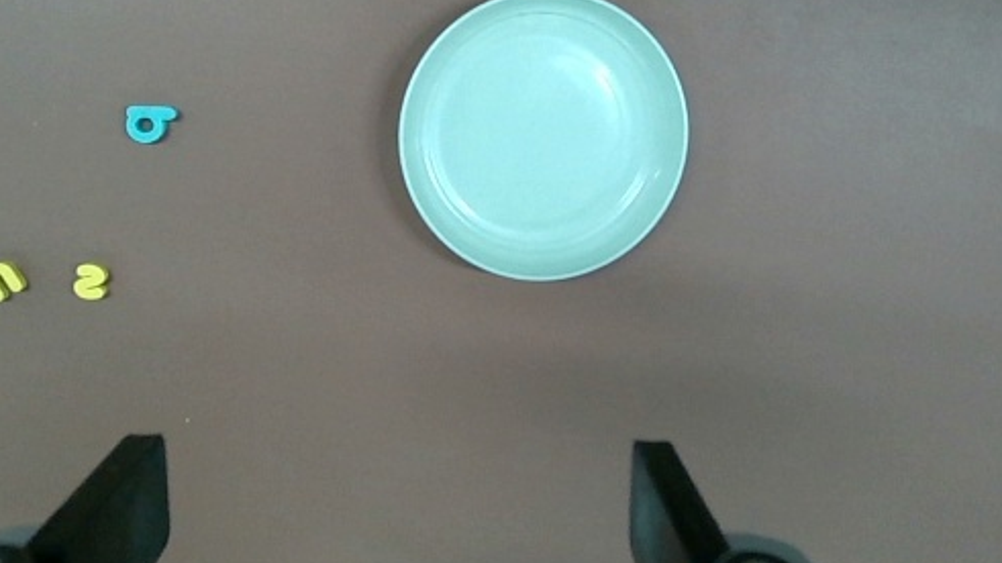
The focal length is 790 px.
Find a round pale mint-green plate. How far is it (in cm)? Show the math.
Position in the image: (545, 115)
Endpoints: (401, 135), (686, 135)
Size in the image = 686 − 401 = 285 px
Actual size ≈ 19.6 cm
Depth = focal length × actual size / size in the image = 790 × 19.6 / 285 = 54.3 cm
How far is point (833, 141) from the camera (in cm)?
57.7
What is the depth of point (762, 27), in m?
0.560
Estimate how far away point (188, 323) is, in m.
0.558
